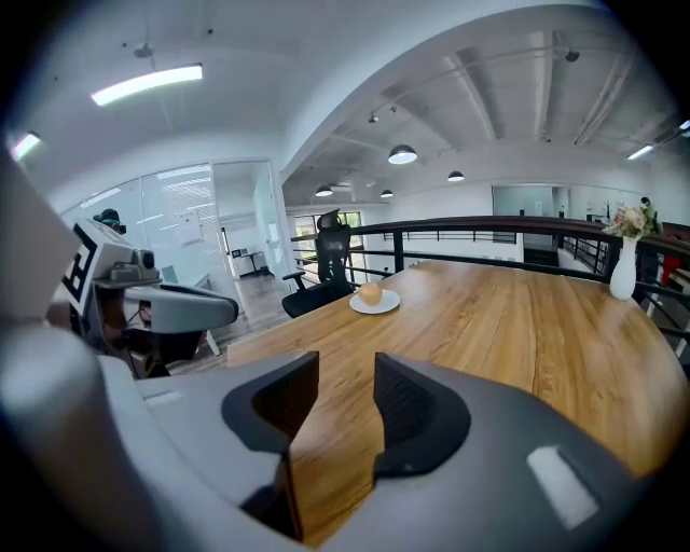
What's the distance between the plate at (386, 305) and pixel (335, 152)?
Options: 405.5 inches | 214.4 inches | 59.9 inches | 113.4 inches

214.4 inches

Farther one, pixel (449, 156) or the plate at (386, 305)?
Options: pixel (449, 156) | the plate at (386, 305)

pixel (449, 156)

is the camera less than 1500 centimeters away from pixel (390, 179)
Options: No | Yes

Yes

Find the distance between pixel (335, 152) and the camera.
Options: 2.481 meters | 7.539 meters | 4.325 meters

4.325 meters

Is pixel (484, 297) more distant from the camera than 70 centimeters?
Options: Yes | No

No

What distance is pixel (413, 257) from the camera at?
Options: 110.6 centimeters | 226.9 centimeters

110.6 centimeters

